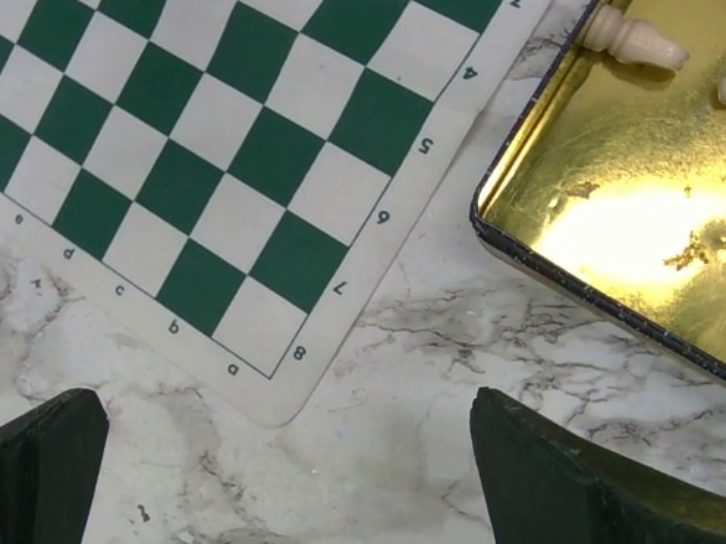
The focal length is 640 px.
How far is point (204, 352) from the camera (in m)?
0.320
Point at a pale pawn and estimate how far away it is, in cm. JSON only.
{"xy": [621, 35], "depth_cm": 24.8}
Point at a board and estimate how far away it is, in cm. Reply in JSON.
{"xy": [192, 123], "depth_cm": 31.9}
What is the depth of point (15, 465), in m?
0.105
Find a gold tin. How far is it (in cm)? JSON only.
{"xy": [621, 207], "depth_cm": 26.3}
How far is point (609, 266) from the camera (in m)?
0.264
